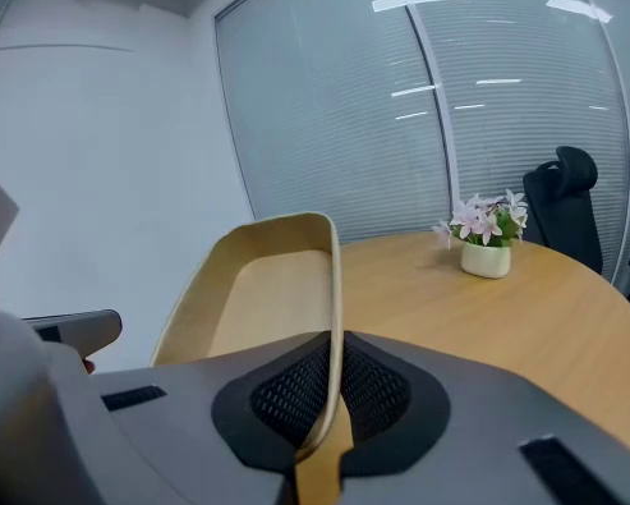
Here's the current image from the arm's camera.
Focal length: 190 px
Operator: Which is closest to the camera between the spot at pixel (304, 297) and the spot at pixel (410, 279)? Answer in a sentence.
Robot: The spot at pixel (304, 297) is closer to the camera.
Operator: Range to the spot at pixel (270, 339)? Tell me briefly.
Robot: Maybe 5.8 in.
Operator: Order the spot at pixel (304, 180) and the spot at pixel (369, 155) by distance to the camera: which is closest? Tell me briefly.
Robot: the spot at pixel (369, 155)
Operator: I need to know: is the spot at pixel (373, 171) over 18 in from the camera?
Robot: yes
Operator: Tell me how far into the scene the spot at pixel (392, 238) sits, measured from the camera. Tell me briefly.
Robot: About 29.9 in from the camera.
